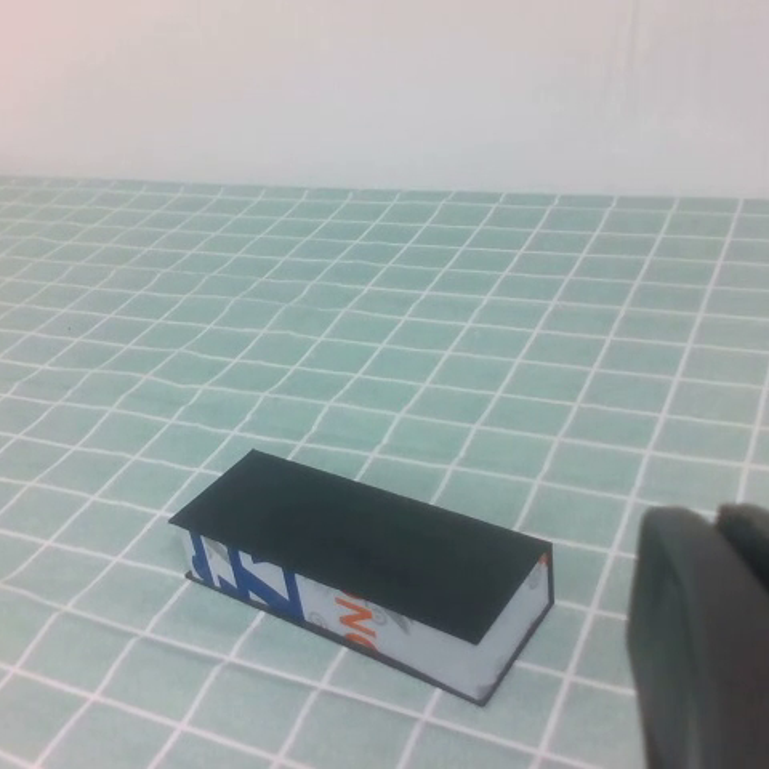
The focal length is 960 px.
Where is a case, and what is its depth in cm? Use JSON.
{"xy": [362, 567], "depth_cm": 42.3}
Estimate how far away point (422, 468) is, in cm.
53.8
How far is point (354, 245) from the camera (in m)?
0.807
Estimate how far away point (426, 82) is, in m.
0.833
